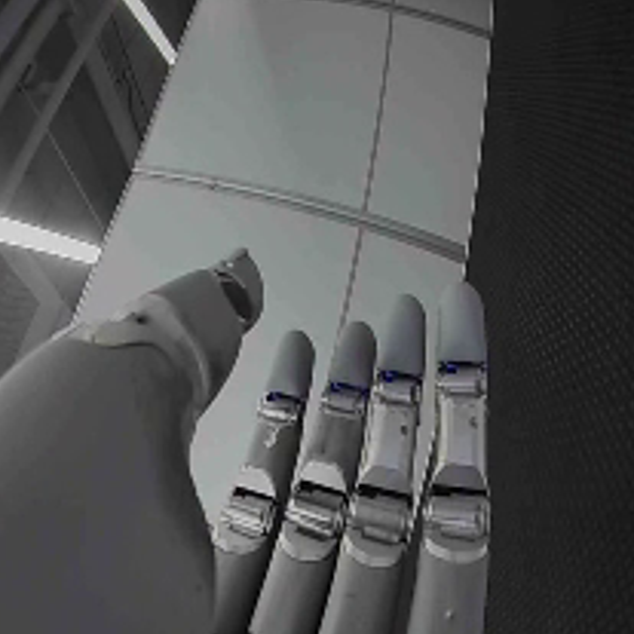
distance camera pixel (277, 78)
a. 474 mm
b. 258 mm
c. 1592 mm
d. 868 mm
c.
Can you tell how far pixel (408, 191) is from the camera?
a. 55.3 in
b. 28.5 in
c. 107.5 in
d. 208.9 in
a.
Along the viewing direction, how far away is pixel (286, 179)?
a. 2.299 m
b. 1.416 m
b.
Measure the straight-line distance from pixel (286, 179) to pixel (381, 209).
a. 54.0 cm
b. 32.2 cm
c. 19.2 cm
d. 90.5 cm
b.
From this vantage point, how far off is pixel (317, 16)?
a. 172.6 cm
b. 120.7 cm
a.
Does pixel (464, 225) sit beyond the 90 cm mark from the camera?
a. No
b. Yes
b.
